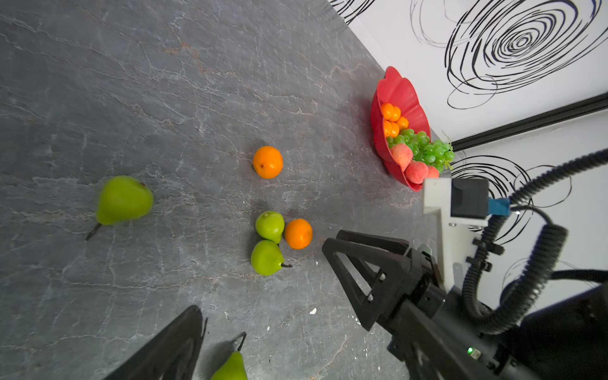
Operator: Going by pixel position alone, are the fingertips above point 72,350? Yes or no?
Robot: Yes.
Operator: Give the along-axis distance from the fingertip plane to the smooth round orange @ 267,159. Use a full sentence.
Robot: Looking down the gripper's axis, the fingertips are behind the smooth round orange @ 267,159 by 0.156 m.
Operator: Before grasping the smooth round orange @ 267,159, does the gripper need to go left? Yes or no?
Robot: Yes
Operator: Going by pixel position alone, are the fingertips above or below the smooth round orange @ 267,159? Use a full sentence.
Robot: In the photo, the fingertips are below the smooth round orange @ 267,159.
